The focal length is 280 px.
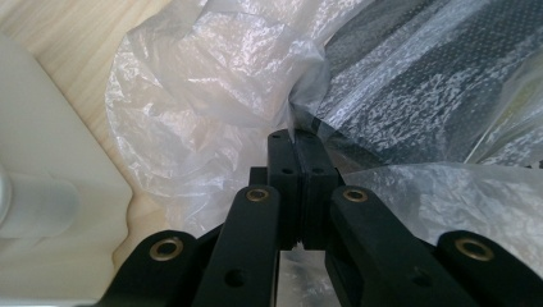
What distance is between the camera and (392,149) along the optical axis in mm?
107

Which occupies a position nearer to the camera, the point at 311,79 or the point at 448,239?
the point at 448,239

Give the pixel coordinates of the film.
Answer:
(211,82)

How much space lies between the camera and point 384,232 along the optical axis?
6.2cm

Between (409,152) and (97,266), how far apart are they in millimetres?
146

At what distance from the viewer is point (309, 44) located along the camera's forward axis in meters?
0.125

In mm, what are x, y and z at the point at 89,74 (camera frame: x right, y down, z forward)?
(-120, -52, 181)

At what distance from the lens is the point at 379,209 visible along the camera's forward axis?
0.230 ft

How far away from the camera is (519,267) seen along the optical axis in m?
0.054

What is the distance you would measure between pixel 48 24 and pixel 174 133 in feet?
0.523

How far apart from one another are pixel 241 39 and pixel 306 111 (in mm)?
48

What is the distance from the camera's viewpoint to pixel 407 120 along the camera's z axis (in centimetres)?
10.6

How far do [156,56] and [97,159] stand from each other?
0.201 feet

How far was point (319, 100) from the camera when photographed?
0.408 ft

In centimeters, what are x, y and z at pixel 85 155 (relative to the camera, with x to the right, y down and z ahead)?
(-9.1, 0.1, 13.5)

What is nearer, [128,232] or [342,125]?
[342,125]

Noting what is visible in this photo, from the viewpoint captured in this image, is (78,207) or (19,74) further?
(19,74)

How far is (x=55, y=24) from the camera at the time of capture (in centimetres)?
20.0
